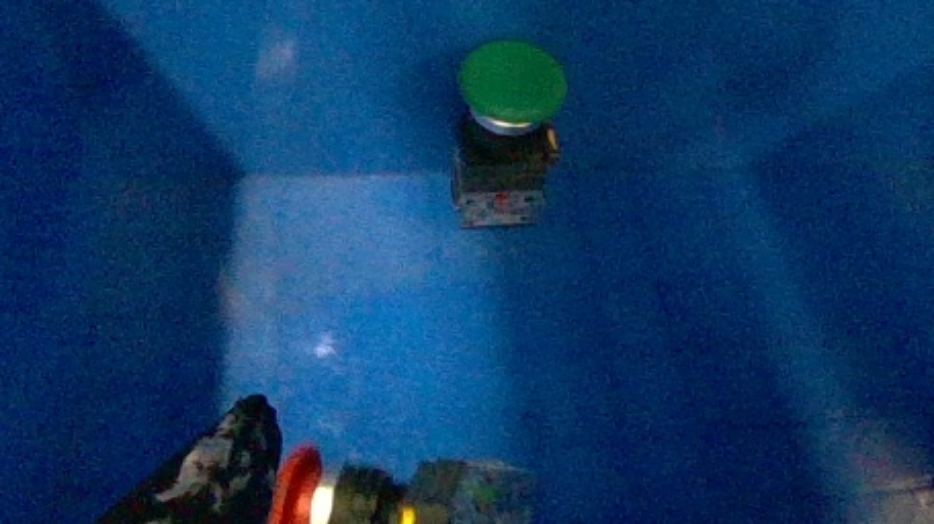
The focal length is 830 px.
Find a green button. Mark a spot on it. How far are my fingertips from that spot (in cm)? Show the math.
Where the fingertips would meet: pixel (635, 418), depth ≈ 10.0 cm
Green button: pixel (511, 80), depth ≈ 28.6 cm
Forward = object depth - fingertip depth = 28.6 - 10.0 = 18.6 cm
Right of the fingertips ≈ -2.6 cm
Down from the fingertips ≈ -7.4 cm
Straight-line distance = sqrt(forward^2 + right^2 + down^2) = sqrt(18.6^2 + (-2.6)^2 + (-7.4)^2) = 20.2 cm
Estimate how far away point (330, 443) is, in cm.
28.1
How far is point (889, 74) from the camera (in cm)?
34.4
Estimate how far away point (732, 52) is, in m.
0.321
